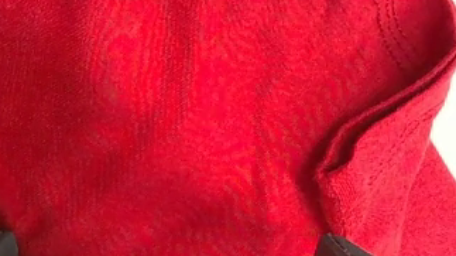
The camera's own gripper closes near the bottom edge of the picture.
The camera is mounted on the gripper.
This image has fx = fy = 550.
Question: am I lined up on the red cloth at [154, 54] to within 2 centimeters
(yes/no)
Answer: No

